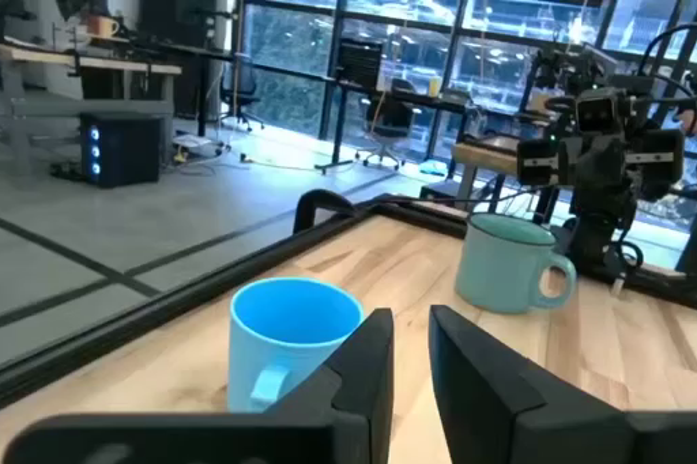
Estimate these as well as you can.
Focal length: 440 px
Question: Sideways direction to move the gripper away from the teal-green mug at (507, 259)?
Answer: left

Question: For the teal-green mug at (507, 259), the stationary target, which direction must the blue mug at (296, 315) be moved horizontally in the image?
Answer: right

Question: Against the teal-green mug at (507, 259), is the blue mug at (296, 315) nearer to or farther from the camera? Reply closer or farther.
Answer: closer

